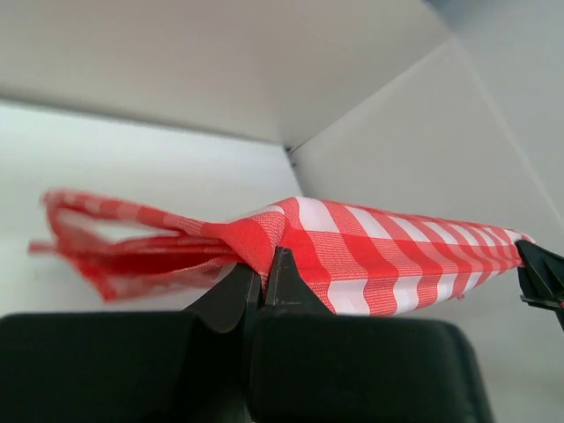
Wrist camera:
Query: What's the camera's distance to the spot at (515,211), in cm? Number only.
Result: 77.6
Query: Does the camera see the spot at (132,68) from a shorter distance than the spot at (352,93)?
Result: Yes
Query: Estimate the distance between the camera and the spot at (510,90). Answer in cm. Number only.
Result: 76.9
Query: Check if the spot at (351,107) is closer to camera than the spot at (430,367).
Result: No
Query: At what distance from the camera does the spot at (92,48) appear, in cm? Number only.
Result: 55.5
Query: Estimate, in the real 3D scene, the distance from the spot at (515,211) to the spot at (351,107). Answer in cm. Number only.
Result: 52.0
